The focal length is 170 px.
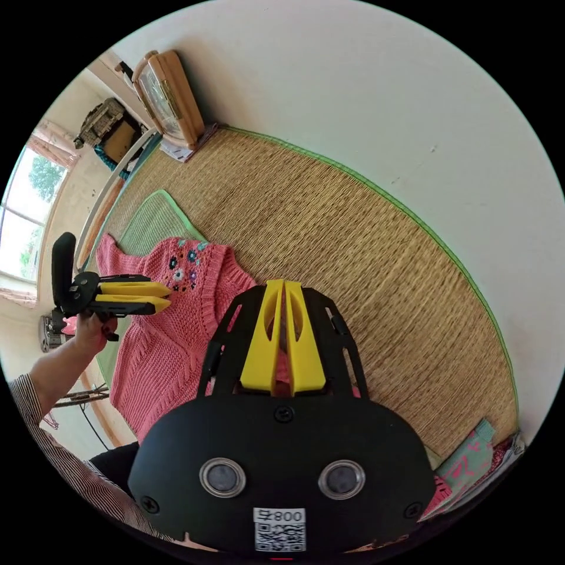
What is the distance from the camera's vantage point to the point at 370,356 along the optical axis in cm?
21.6

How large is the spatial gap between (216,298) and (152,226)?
31.4cm

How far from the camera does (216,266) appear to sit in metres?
0.26

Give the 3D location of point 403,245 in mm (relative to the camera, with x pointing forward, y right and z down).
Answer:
(214, 186, -67)

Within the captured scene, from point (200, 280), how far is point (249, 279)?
0.09 m

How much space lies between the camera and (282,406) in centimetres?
4.8

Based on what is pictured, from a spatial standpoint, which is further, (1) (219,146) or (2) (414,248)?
(1) (219,146)

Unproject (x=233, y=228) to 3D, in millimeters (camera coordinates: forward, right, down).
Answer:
(283, -92, -108)

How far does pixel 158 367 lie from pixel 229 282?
273mm

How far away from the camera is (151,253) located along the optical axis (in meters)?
0.28

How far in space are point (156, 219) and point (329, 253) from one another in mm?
442

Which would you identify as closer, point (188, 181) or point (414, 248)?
point (414, 248)

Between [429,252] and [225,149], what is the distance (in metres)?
0.49

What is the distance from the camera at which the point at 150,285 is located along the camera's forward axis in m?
0.23

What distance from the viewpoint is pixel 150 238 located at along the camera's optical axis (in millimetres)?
340

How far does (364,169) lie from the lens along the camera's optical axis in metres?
0.22

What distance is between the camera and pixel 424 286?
0.665 feet

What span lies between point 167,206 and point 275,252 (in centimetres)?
33.6

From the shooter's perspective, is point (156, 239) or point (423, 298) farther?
point (156, 239)

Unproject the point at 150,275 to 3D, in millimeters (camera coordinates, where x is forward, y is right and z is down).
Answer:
(294, -293, -27)

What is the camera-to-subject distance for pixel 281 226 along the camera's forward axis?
26.2cm
